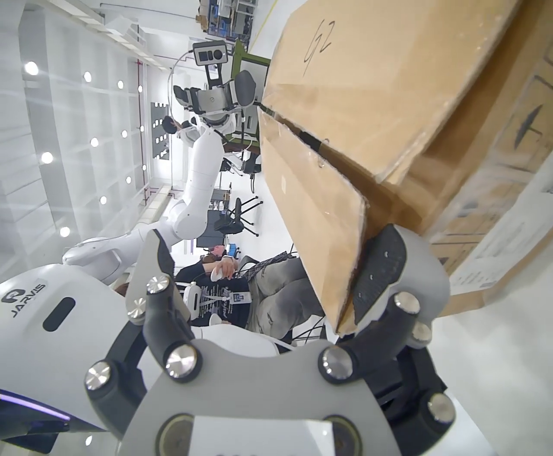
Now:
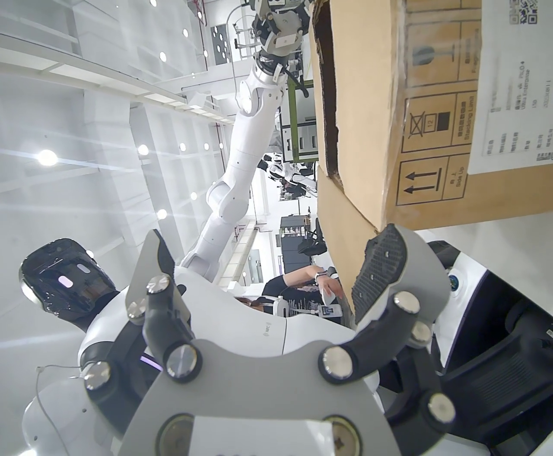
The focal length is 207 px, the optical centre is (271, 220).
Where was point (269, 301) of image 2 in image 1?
[181, 288]
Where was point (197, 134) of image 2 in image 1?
[111, 66]
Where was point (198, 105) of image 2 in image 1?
[119, 31]
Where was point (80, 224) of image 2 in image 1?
out of view
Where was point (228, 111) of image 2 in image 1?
[156, 50]
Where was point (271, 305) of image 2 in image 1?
[183, 291]
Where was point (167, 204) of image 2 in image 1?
[55, 145]
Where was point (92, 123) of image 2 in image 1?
out of view
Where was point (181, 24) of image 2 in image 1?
out of view
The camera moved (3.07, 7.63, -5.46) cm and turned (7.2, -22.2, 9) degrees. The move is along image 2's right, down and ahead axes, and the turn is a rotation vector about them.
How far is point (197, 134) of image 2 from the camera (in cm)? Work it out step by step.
In image 1: (111, 66)
Lens distortion: too large to triangulate
Depth by eye: about 631.8 cm
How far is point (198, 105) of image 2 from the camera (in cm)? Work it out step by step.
In image 1: (119, 31)
Lens distortion: too large to triangulate
Depth by eye: about 565.6 cm
